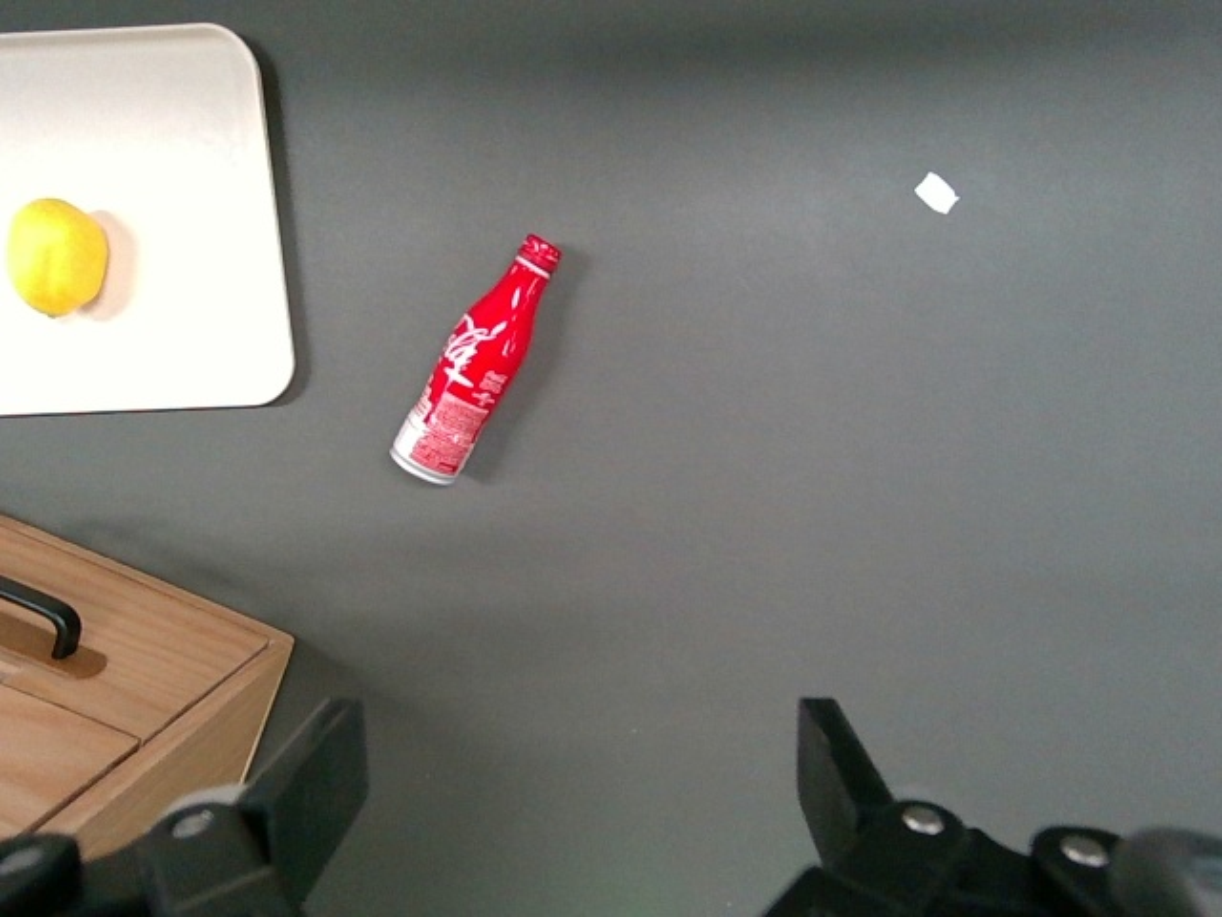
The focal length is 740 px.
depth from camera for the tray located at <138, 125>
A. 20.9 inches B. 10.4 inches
A

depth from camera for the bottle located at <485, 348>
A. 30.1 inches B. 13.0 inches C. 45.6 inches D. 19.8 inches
D

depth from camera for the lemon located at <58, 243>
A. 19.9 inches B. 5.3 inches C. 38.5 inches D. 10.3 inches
A

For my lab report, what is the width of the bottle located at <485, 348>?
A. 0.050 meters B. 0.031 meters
A

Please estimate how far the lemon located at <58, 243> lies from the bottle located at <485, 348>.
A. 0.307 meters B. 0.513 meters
A

